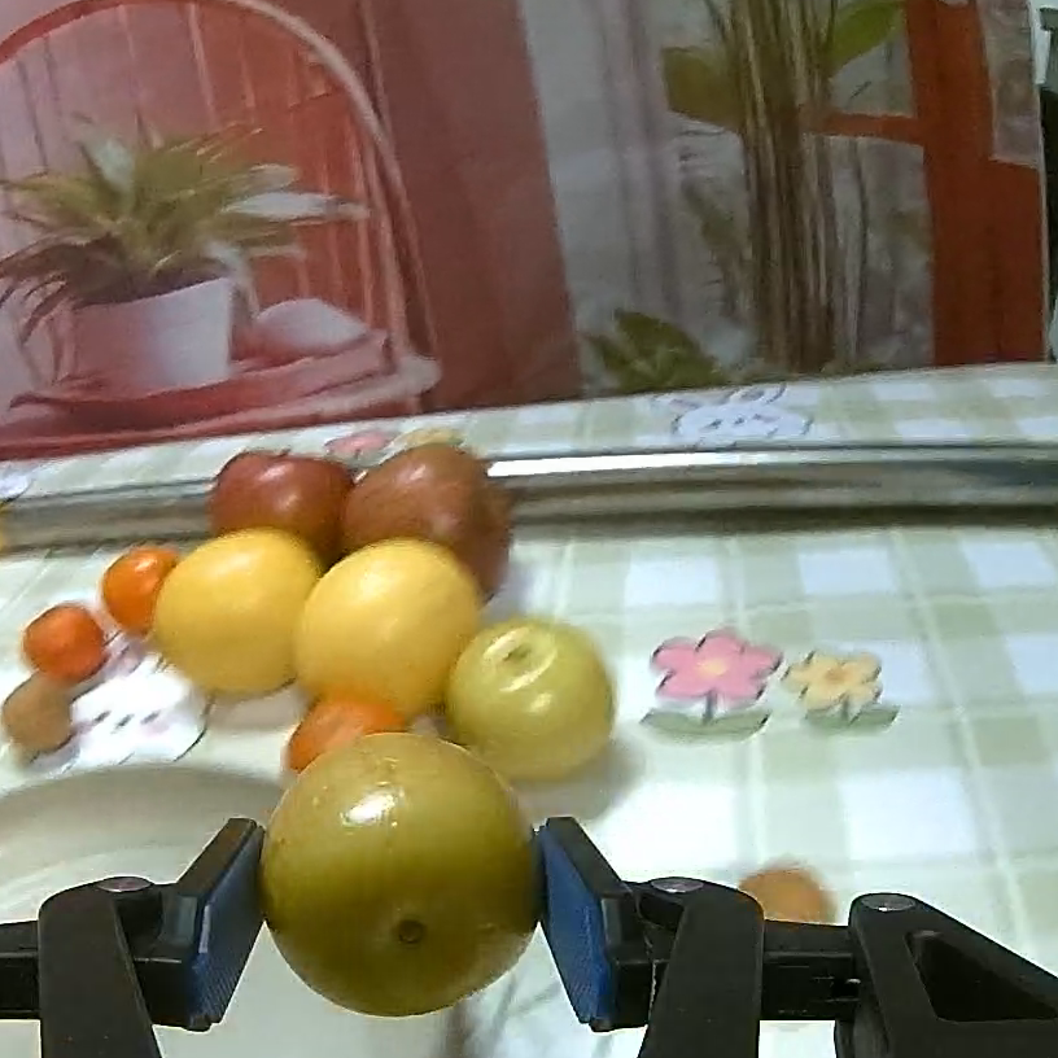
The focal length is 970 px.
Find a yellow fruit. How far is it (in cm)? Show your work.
Position in the image: (226, 612)
Endpoints: (210, 693), (254, 529)
Size in the image = sqrt((254 - 210)^2 + (693 - 529)^2) = 170 px
True size: about 5.8 cm
Depth = focal length * true size / size in the image = 970 * 5.8 / 170 = 33.1 cm
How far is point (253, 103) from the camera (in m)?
0.642
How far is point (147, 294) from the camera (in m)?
0.738
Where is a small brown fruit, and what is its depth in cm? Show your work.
Position in the image: (434, 495)
Endpoints: (356, 484), (508, 532)
Size in the image = sqrt((508 - 356)^2 + (532 - 484)^2) = 159 px
True size: about 5.7 cm
Depth = focal length * true size / size in the image = 970 * 5.7 / 159 = 34.8 cm
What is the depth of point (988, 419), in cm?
41.2
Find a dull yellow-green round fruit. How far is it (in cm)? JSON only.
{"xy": [398, 870], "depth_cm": 12.3}
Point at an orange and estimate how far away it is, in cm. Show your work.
Position in the image: (68, 647)
Endpoints: (42, 613), (90, 677)
Size in the image = sqrt((90 - 42)^2 + (677 - 613)^2) = 80 px
True size: about 3.2 cm
Depth = focal length * true size / size in the image = 970 * 3.2 / 80 = 38.8 cm
